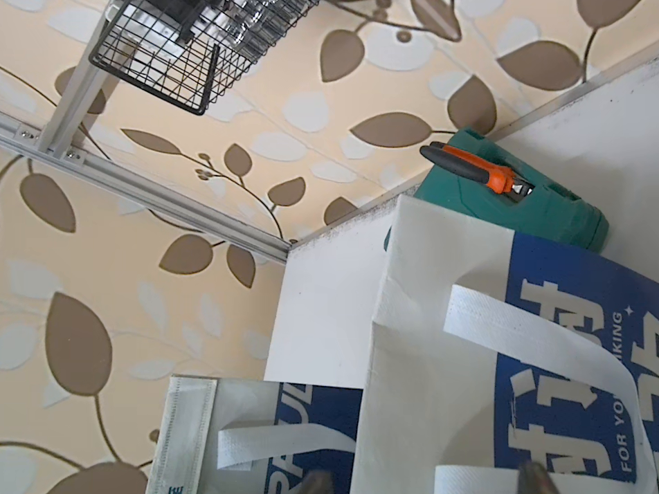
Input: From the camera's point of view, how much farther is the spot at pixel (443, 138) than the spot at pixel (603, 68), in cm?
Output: About 14.3 cm
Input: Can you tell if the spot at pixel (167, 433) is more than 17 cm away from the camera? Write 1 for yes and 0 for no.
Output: 1
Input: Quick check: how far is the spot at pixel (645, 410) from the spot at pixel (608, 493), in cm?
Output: About 6.6 cm
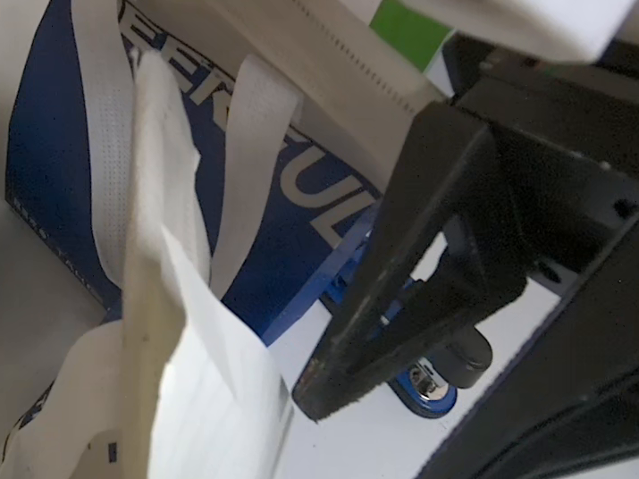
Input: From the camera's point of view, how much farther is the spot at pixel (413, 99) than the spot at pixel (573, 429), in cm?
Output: About 4.9 cm
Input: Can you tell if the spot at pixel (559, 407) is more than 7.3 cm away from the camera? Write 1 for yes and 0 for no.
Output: 1
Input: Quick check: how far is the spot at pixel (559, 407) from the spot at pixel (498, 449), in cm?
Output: About 1.5 cm
